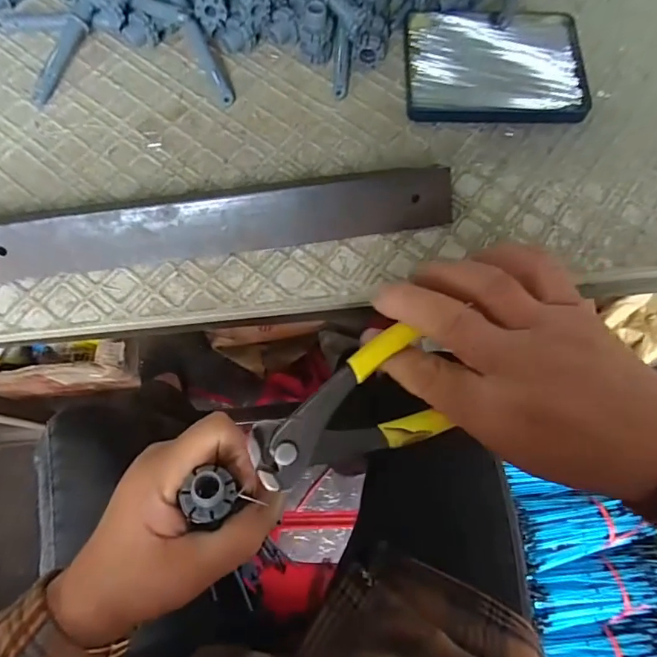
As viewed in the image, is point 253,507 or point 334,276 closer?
point 253,507

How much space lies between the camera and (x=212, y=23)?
33.4cm

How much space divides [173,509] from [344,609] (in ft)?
0.67

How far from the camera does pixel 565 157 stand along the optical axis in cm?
33.1

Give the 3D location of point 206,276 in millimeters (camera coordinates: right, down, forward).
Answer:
(-78, -33, 298)

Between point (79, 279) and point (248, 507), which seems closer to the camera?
point (248, 507)

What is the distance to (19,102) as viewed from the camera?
334mm

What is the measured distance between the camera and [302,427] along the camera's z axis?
210 millimetres

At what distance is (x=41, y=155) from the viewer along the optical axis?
32.2cm

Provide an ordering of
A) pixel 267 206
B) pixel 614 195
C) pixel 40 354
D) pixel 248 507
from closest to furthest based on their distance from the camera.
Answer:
pixel 248 507, pixel 267 206, pixel 614 195, pixel 40 354

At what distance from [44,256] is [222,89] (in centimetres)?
16.6

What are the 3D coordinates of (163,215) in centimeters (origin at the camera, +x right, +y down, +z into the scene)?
(-10.0, -6.9, 28.4)

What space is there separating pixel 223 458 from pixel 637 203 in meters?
0.31

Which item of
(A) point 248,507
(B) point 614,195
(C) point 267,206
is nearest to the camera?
(A) point 248,507

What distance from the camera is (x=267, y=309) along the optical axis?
29.4cm

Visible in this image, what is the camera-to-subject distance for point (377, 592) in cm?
37.8

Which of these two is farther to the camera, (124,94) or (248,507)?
(124,94)

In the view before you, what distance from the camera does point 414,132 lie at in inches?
13.19

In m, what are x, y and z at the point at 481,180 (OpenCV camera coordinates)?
(0.106, -0.101, 0.324)

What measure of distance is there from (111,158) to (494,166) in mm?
265

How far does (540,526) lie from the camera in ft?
2.76

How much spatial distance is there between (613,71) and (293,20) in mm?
242

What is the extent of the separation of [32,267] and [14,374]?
639 millimetres
